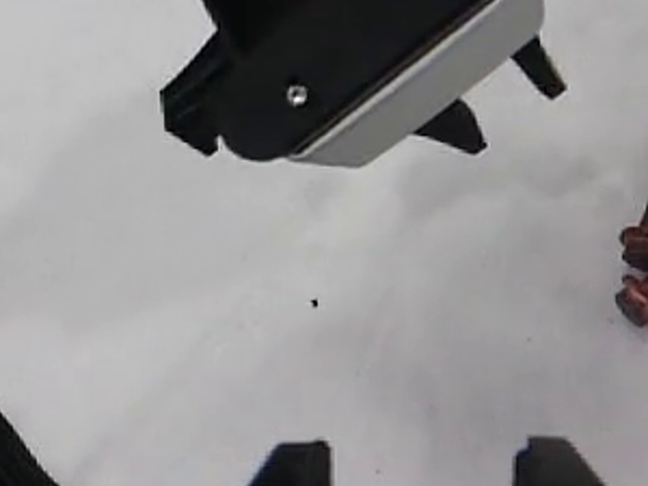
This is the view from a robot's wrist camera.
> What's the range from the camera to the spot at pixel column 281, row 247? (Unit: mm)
~438 millimeters
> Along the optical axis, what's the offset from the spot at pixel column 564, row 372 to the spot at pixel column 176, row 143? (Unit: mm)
~114 millimeters
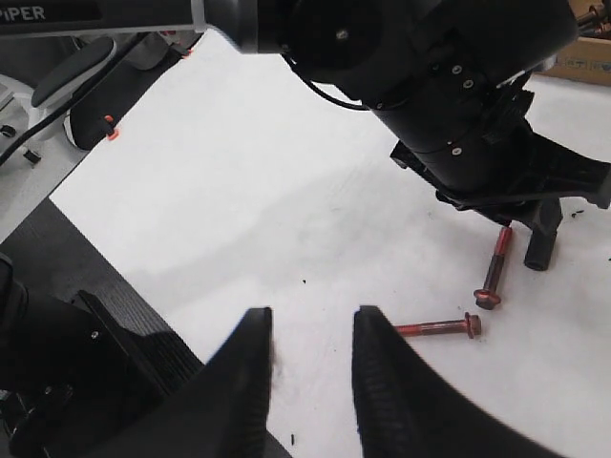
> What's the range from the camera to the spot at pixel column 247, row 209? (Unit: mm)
~525 millimeters
